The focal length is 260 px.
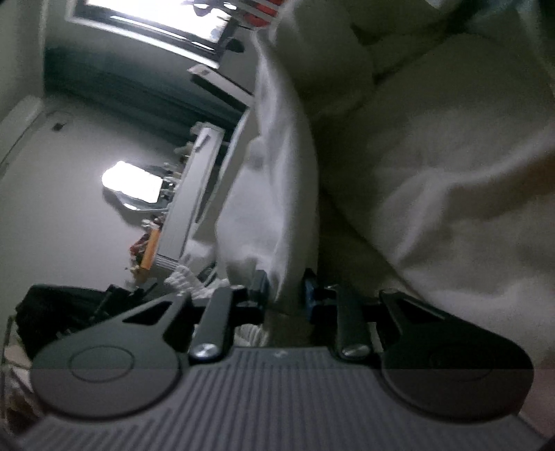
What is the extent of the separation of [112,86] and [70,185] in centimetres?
96.4

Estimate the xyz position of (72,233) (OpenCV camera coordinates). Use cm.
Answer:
(-172.6, 11.1, 158.3)

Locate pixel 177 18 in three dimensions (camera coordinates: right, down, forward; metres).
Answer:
(-0.798, -1.517, 1.368)

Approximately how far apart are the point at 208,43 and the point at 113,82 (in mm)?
988

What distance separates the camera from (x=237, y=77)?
163.6 cm

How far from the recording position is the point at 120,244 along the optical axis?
1.77m

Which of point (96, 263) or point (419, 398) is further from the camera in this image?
point (96, 263)

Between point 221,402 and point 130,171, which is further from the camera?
point 130,171

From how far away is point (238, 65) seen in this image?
156.7 cm

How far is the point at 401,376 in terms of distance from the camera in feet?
0.15

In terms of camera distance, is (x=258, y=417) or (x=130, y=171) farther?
(x=130, y=171)

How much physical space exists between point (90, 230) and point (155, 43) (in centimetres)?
160.4

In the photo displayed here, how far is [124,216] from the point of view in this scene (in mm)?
1844

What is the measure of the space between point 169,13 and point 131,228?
1.74 metres

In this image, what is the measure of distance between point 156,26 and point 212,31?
0.49 metres

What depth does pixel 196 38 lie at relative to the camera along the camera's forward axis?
1.53m

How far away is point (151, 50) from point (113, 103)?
24.76 inches

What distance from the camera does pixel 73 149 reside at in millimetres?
1704

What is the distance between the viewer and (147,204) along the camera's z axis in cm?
190.0

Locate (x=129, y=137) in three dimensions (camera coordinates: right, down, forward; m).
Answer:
(-1.429, -0.771, 2.007)

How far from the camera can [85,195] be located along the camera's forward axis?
1.71 metres
